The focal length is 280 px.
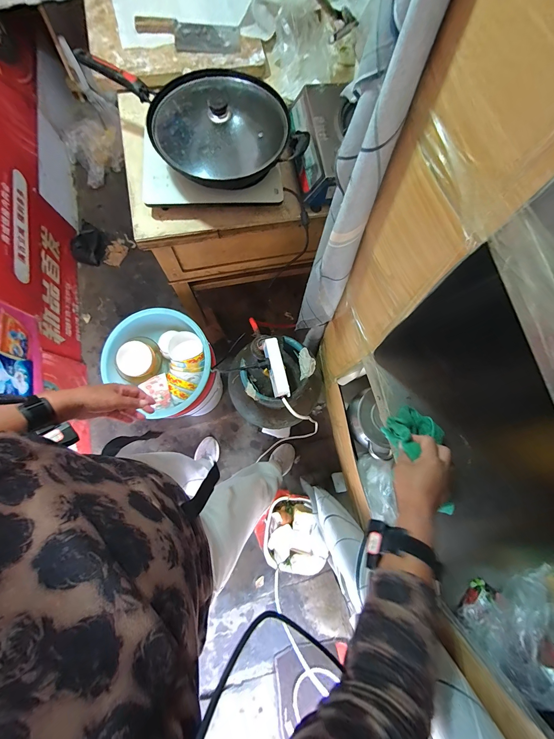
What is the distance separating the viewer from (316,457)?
1339 mm

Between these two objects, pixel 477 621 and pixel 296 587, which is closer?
pixel 477 621

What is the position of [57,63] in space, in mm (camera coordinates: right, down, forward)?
(-1206, -1676, 1551)

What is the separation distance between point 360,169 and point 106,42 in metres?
1.044

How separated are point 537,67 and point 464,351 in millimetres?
756

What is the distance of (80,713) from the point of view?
0.141m

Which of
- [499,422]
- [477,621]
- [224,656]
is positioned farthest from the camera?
[224,656]

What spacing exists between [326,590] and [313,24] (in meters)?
1.954

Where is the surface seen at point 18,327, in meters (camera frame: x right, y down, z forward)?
(-0.962, -0.156, 1.052)

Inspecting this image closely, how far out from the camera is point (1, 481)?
210mm

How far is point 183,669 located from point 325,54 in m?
1.276

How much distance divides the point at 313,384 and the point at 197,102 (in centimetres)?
79.7

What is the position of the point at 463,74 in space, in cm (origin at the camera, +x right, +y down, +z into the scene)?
(14.0, -22.2, 21.3)

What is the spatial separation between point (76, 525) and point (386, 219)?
444mm

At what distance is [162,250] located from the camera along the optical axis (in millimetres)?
818

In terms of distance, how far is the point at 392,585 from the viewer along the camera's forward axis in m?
0.348

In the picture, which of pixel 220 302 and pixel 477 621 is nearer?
pixel 477 621

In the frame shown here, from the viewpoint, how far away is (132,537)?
236 mm

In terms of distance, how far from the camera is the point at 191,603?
0.762ft

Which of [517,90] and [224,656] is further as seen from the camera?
[224,656]

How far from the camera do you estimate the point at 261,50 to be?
843 mm

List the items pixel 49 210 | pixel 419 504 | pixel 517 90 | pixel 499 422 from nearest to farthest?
pixel 517 90, pixel 419 504, pixel 499 422, pixel 49 210

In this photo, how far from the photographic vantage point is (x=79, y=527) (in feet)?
0.668
